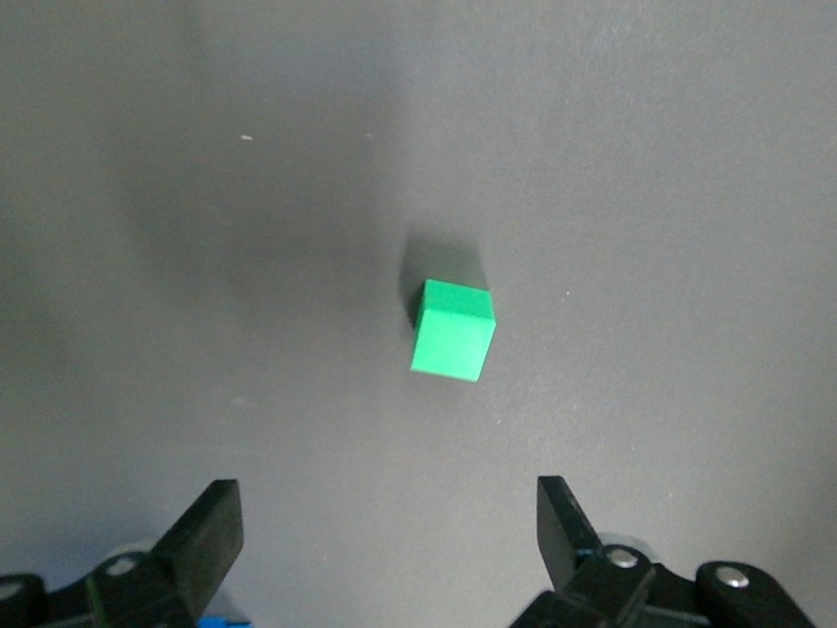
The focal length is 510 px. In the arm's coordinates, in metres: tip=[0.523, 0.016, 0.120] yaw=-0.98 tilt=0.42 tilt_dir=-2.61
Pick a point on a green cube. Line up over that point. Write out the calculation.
Green cube: at (454, 330)
Going straight down, the gripper lands at: (409, 314)
Gap right in the image ≈ 0.023 m
Gap up in the image ≈ 0.010 m, after correcting for the viewing angle (in raw pixels, the point is below the landing spot)
Image right, in the arm's axes = (cos(yaw), sin(yaw)) = (cos(-0.98), sin(-0.98)) = (0.557, -0.830)
Image up, in the arm's axes = (-sin(yaw), cos(yaw)) = (0.830, 0.557)
Move = gap right × image right + gap up × image up = 0.023 × (0.557, -0.830) + 0.010 × (0.830, 0.557) = (0.021, -0.014) m
Target = tip + move = (0.523, 0.016) + (0.021, -0.014) = (0.544, 0.002) m
Distance to move = √(0.021² + (-0.014)²) = 0.025 m
Lined up already (within 0.02 m)? 0.025 ≥ 0.02, so no
